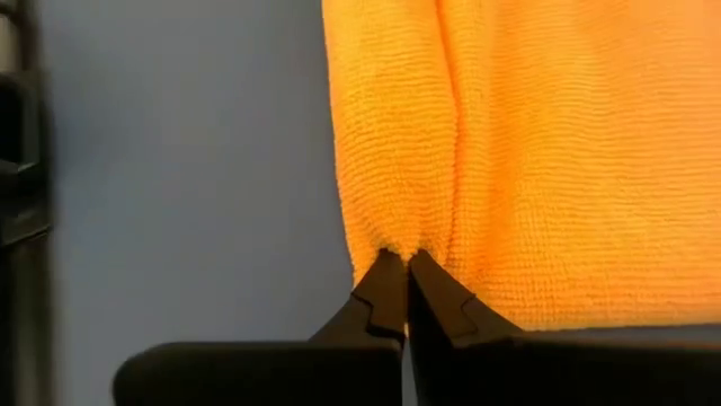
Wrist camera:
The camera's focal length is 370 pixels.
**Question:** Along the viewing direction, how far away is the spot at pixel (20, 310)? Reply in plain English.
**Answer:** Somewhere near 13.2 cm.

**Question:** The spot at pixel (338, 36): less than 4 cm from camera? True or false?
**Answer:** false

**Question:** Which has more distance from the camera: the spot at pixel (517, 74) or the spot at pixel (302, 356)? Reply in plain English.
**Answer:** The spot at pixel (517, 74) is the farther one.

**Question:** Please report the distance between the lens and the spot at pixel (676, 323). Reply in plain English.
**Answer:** Roughly 10.2 cm.

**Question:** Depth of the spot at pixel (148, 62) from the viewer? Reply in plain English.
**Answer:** That's 15.6 cm.

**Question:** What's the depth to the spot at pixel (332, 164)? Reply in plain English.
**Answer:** 12.8 cm, roughly.

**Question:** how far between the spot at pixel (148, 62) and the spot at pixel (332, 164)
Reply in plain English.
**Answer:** Approximately 9.8 cm.

